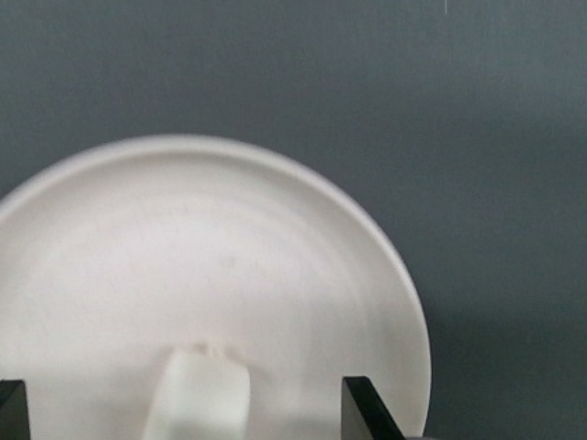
**Question:** Work out how far the gripper fingertips are from the round cream plate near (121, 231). Measure in centimetres. Leave out the unit.
**Answer:** 8.7

**Question:** Robot, how far up or down in your own frame do you need to shift to line up with the small white bun in centimetres? Leave out the unit. Positive means up.
**Answer:** -2.9

**Question:** Need depth of the small white bun from the camera. Measure in centimetres. Leave out the unit.
**Answer:** 21.1

